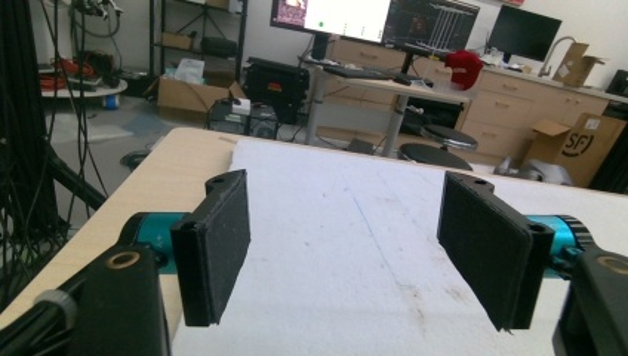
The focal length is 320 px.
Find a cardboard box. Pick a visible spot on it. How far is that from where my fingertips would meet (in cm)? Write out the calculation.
Where the fingertips would meet: pixel (341, 199), depth ≈ 11.4 cm
Cardboard box: pixel (185, 100), depth ≈ 247.9 cm
Forward = object depth - fingertip depth = 247.9 - 11.4 = 236.5 cm
Right of the fingertips ≈ -100.3 cm
Down from the fingertips ≈ -61.1 cm
Distance = sqrt(forward^2 + right^2 + down^2) = sqrt(236.5^2 + (-100.3)^2 + (-61.1)^2) = 264.1 cm
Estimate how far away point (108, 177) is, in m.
1.571
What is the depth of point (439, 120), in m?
3.045
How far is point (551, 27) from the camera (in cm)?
310.5
